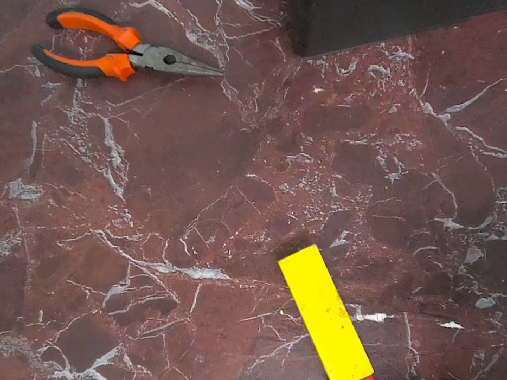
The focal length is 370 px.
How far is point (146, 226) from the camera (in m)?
0.29
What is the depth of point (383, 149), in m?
0.28
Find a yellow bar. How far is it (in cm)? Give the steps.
Location: (334, 336)
Endpoints: (306, 325), (345, 309)
Apparent size = sqrt((345 - 306)**2 + (325 - 309)**2) = 42 px
True size ~ 2.9 cm
Distance from the camera = focal length * true size / apparent size = 370 * 2.9 / 42 = 25.5 cm
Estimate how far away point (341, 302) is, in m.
0.26
